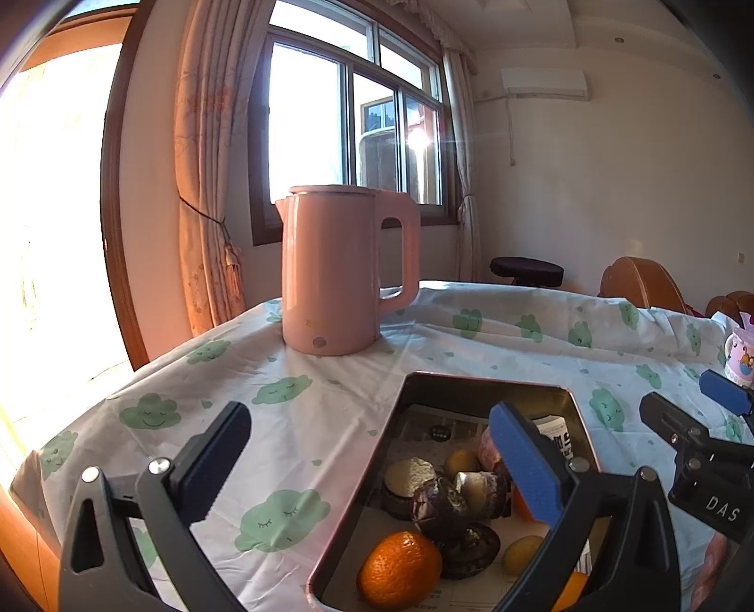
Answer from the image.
Operator: What does the pink electric kettle measure across (centimetres)? A rough figure will do. Write numbers in words.
Robot: Eighteen centimetres
Operator: Depth-wise, the dark stool or the pink electric kettle: which comes first?
Robot: The pink electric kettle
Operator: Give me the depth of the metal tray. Use centimetres. A rough figure will do. Write numbers in words.
Robot: Twenty-four centimetres
